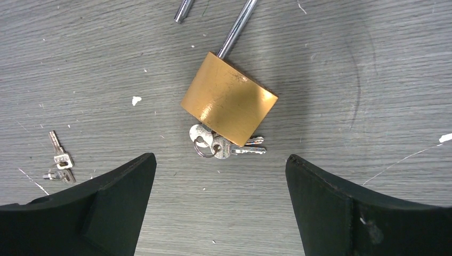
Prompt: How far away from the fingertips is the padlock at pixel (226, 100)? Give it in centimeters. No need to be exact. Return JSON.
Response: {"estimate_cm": 4}

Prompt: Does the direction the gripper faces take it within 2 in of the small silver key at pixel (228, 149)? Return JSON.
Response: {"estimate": true}

